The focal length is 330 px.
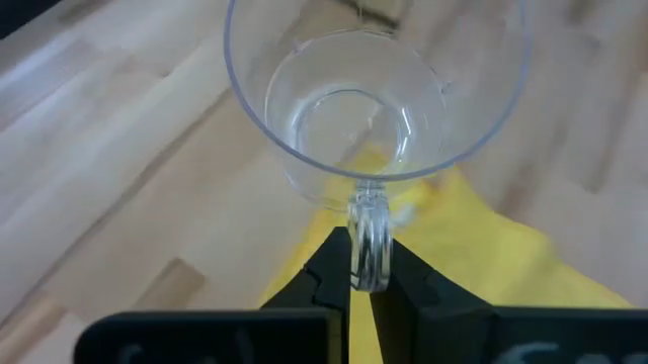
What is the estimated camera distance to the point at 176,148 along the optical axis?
0.712 ft

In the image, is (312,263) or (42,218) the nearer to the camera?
(312,263)

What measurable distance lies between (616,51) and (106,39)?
0.454 m

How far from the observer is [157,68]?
0.773ft

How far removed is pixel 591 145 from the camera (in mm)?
273

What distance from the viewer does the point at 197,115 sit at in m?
0.227

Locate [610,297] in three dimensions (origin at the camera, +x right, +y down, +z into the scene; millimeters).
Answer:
(186, 74, 213)

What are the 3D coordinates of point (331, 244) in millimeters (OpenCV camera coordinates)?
(1, 16, 91)

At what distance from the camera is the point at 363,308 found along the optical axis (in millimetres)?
185

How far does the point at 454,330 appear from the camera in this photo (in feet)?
0.146

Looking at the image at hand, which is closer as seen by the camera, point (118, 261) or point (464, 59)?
point (118, 261)

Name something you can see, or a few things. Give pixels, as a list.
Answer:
- small clear cup (375,101)

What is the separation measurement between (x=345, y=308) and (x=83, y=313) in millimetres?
186

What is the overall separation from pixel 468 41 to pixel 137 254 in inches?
12.15

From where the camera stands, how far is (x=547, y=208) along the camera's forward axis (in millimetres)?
244

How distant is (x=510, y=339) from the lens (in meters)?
0.035

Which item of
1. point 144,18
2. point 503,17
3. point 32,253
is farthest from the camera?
point 503,17

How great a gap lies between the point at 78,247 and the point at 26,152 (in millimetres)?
72
